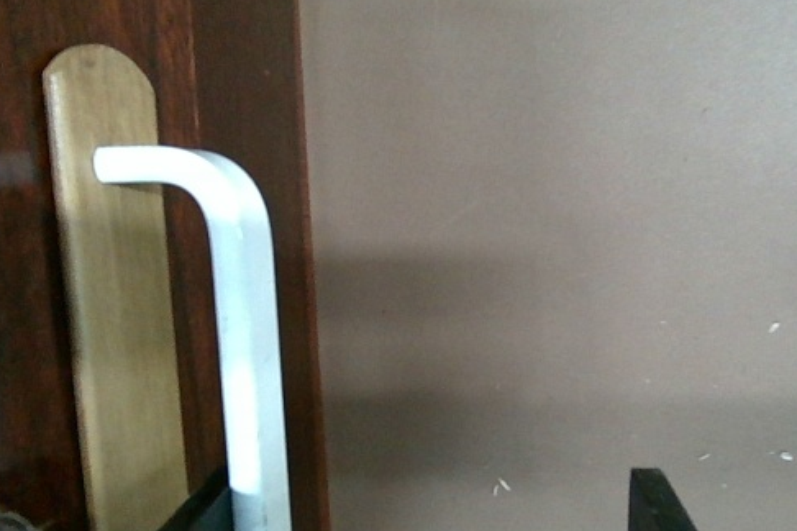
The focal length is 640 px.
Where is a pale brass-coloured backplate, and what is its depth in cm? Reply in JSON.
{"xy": [117, 356], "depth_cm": 14.3}
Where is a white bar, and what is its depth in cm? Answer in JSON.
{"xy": [256, 405], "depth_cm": 13.3}
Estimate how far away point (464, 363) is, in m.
0.28
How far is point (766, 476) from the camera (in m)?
0.26
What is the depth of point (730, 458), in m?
0.27
